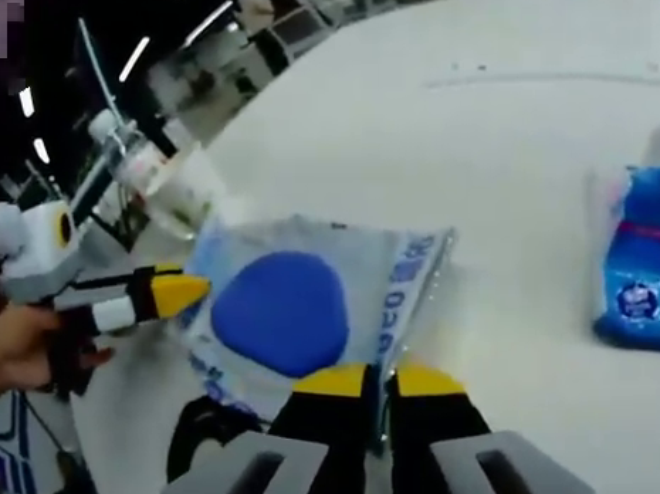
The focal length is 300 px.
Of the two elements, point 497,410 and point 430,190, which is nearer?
point 497,410

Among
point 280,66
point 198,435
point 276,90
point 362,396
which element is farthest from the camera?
point 280,66

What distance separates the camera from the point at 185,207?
0.254m

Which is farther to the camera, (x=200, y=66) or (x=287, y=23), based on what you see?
(x=200, y=66)

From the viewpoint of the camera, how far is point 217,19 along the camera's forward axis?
368.3 cm

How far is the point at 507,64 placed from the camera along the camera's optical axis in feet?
0.756

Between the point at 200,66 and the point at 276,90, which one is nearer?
the point at 276,90

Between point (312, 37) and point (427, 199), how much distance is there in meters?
2.555

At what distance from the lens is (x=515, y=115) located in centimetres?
18.3

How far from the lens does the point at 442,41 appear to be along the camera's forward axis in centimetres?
34.2

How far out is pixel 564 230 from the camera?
119 millimetres

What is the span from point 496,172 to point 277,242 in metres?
0.156

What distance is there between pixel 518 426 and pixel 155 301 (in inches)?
9.00

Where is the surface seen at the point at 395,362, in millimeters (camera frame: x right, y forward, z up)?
(24, 108, -45)

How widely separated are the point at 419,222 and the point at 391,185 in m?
0.044

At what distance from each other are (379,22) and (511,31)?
18.79 inches

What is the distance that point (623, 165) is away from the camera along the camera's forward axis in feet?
0.365

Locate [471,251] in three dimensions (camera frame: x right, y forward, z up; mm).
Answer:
(73, 143, -3)

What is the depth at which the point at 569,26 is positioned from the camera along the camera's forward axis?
225mm

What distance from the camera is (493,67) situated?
0.779ft

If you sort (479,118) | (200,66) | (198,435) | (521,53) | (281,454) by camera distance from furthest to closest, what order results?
(200,66) > (521,53) > (479,118) > (198,435) > (281,454)

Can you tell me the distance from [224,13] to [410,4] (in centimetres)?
388.0

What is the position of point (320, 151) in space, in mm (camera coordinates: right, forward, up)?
(-11, 290, 95)
